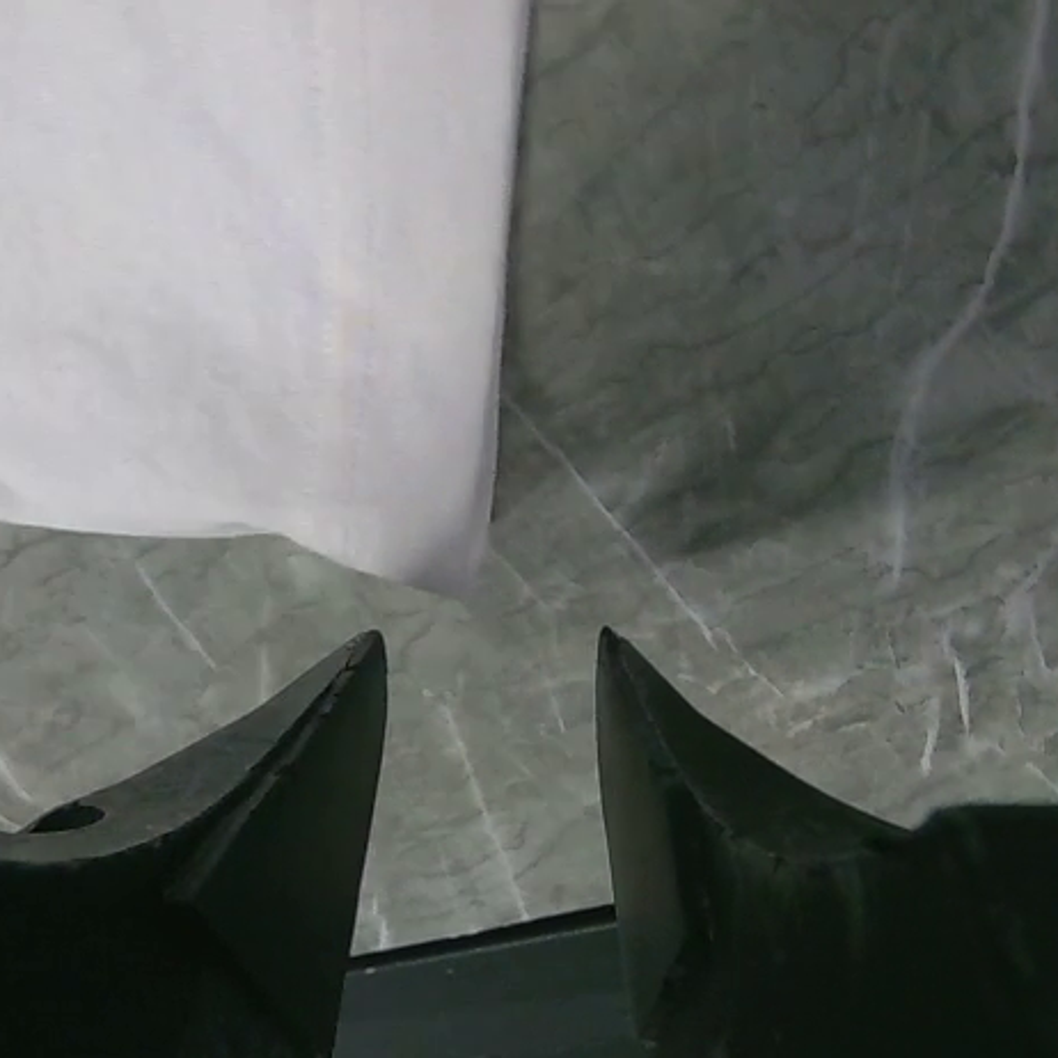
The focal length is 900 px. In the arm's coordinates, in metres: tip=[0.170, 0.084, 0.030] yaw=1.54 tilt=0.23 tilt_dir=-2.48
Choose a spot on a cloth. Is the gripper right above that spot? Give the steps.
Cloth: pixel (143, 264)
Spot straight below the gripper: (509, 568)
Error right in the picture ≈ -0.056 m
Error up in the picture ≈ 0.056 m
Picture right, in the arm's axes = (cos(yaw), sin(yaw)) = (cos(1.54), sin(1.54)) = (0.031, 1.000)
Picture up, in the arm's axes = (-sin(yaw), cos(yaw)) = (-1.000, 0.031)
Move = error right · picture right + error up · picture up = -0.056 · (0.031, 1.000) + 0.056 · (-1.000, 0.031) = (-0.058, -0.054) m
New position = tip + move = (0.170, 0.084) + (-0.058, -0.054) = (0.112, 0.030) m
Length of the move = √((-0.058)² + (-0.054)²) = 0.079 m
Lined up (within 0.02 m)? 0.079 ≥ 0.02, so no
